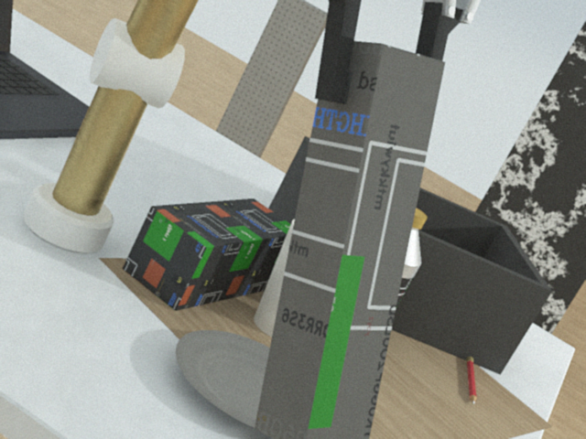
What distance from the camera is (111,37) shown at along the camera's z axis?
3.105ft

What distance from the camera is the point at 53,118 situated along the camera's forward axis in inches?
50.50

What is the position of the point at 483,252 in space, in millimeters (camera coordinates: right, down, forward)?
(253, 44, 1386)

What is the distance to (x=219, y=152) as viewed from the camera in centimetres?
151.8

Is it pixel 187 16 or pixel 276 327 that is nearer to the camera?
pixel 276 327

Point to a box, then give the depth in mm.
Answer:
[349,248], 486 mm

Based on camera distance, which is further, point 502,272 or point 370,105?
point 502,272

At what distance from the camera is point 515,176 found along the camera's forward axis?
375.3 cm

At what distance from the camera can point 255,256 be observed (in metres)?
1.065

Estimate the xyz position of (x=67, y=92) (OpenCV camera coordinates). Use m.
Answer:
(-0.302, -0.170, 1.398)

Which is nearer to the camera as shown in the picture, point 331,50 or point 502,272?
point 331,50

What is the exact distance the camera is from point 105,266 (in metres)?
1.011

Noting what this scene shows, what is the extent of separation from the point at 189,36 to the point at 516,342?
16.040 feet

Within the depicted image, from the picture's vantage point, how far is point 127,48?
94.1cm

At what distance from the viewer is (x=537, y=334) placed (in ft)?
4.735

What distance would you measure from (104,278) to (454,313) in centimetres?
42.6

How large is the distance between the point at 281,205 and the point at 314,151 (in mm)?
784

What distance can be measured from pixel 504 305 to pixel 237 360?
15.37 inches
